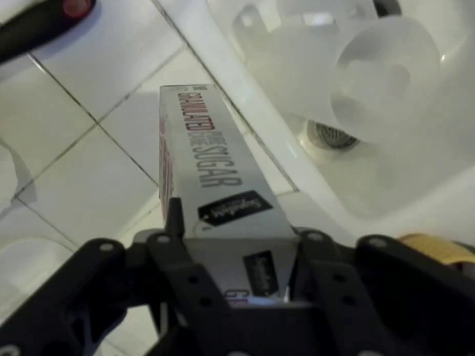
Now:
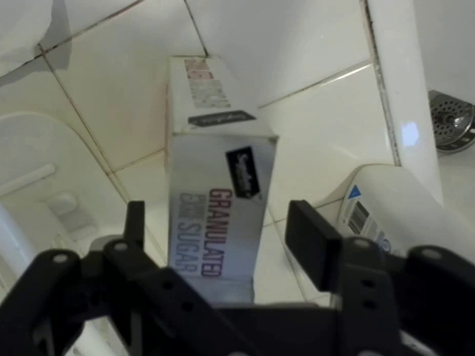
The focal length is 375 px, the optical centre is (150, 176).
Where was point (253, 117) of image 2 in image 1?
moved
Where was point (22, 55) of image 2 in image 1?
[1, 206]
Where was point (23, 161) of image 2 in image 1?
[23, 275]
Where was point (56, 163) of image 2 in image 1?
[48, 268]
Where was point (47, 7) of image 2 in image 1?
[11, 168]
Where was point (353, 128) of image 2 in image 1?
hidden
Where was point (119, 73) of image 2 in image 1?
[76, 192]
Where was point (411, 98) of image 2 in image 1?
[285, 147]
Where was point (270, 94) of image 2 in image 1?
hidden
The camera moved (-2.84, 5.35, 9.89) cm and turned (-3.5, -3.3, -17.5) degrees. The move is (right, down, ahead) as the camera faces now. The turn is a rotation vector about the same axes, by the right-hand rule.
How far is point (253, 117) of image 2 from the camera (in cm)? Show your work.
In image 1: it moved, so can't triangulate
Depth ≈ 14.1 cm
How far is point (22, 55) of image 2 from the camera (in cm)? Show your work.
In image 1: (1, 206)
Lens distortion: small
Corrected for the turn = (1, 206) rotated by (3.5, 3.3, 17.5) degrees = (26, 141)
Shift in y = 141 - 55 = 86 px
Pixels from centre = 141 - 176 = -35 px
Depth = (focal length * move down - pixels from centre * move ahead) / shift = (375 * 5.35 - (-35) * 9.89) / 86 = (2006.25 - (-346.15)) / 86 = 2352.4 / 86 = 27.4 cm
